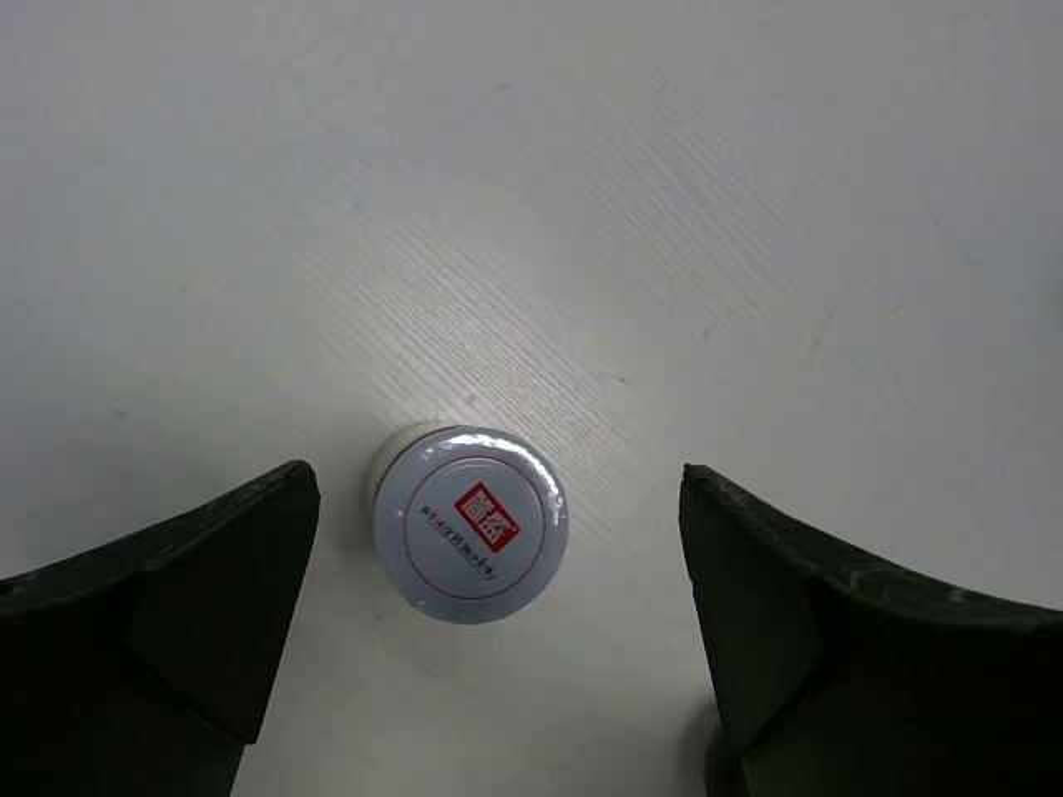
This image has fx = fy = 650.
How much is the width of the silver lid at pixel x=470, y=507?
6.0 cm.
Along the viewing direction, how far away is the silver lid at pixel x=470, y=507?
19.9 cm.
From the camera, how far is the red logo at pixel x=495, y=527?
20.1 cm.
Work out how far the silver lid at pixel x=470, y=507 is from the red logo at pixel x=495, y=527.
1.0 cm.
